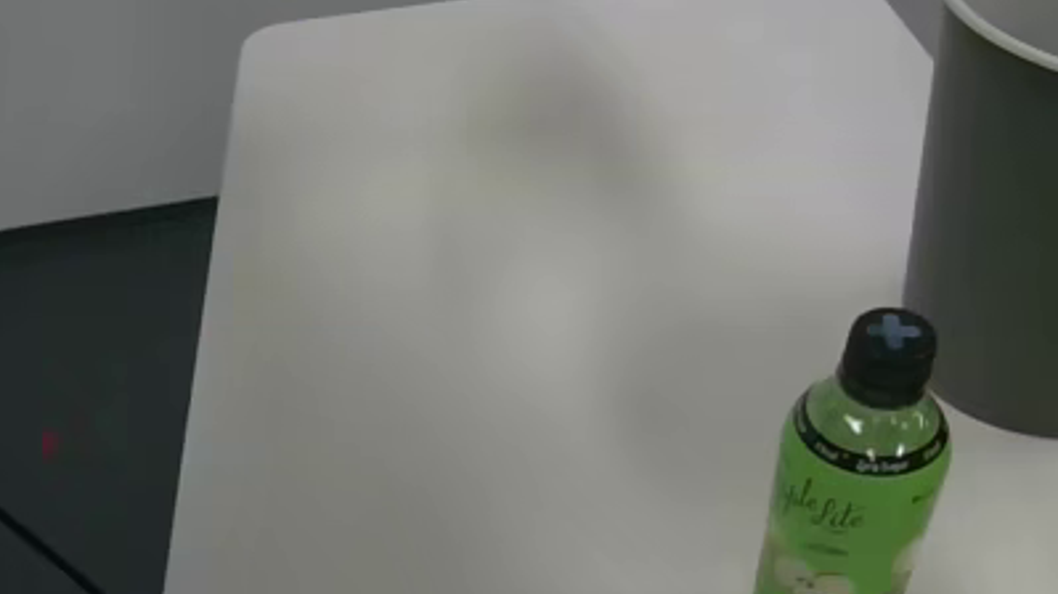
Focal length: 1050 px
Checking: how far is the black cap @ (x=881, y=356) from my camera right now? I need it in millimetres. about 356 millimetres
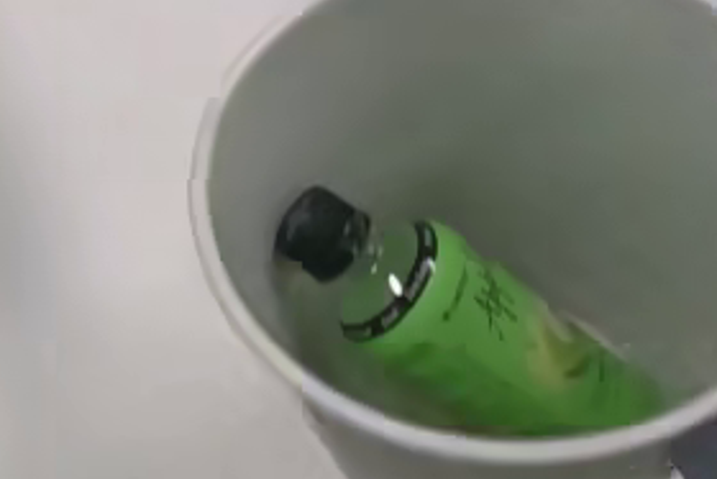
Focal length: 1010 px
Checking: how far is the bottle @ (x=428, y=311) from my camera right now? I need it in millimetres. about 401 millimetres
